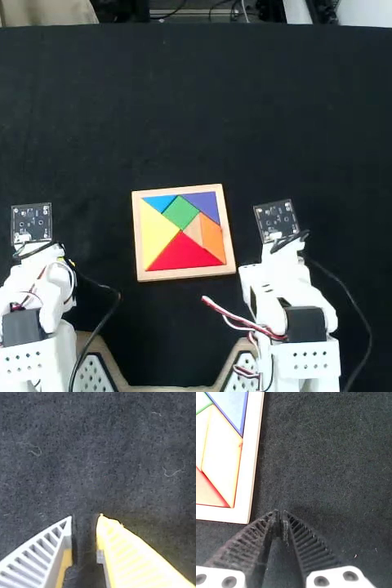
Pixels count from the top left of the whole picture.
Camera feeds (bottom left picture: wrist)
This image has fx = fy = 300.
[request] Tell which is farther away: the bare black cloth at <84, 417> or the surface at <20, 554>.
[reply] That's the bare black cloth at <84, 417>.
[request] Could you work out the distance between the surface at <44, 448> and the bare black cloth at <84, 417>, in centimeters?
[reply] It comes to 2.5 centimeters.
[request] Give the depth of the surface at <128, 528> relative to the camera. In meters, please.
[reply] About 0.140 meters from the camera.
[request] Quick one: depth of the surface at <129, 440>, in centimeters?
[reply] That's 14.4 centimeters.
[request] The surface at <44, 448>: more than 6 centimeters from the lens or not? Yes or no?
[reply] Yes
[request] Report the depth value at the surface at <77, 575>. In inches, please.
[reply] Approximately 5.5 inches.
